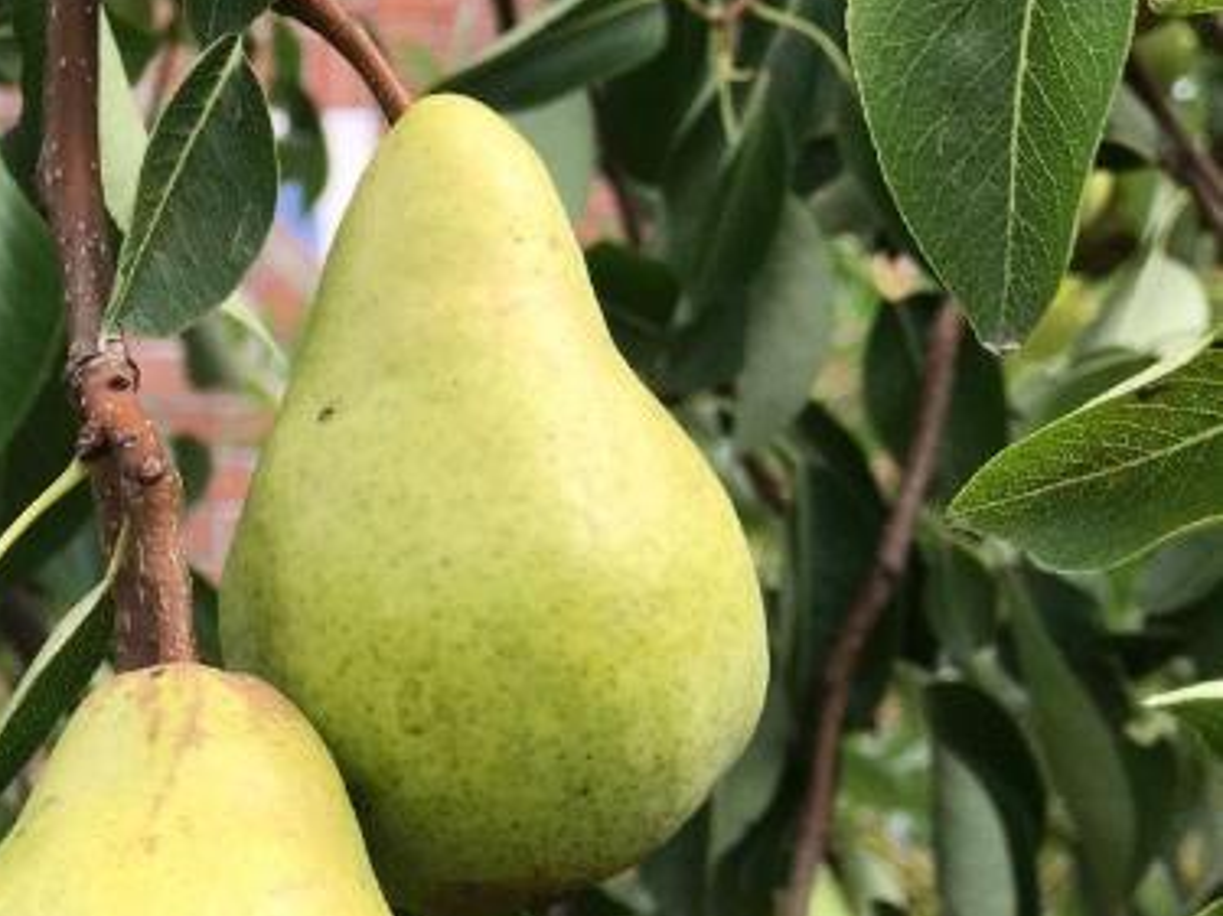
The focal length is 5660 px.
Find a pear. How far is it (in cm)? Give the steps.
Pixel: (490, 546)
Opposite edges: (412, 109), (556, 891)
Size in the image = √((556 − 412)² + (891 − 109)²) = 795 px
True size ≈ 10.2 cm
Depth = focal length × true size / size in the image = 5660 × 10.2 / 795 = 72.6 cm
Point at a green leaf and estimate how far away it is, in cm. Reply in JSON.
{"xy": [986, 57], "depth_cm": 70.5}
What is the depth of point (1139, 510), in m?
0.714
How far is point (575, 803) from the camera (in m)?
0.715
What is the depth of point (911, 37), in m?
0.698
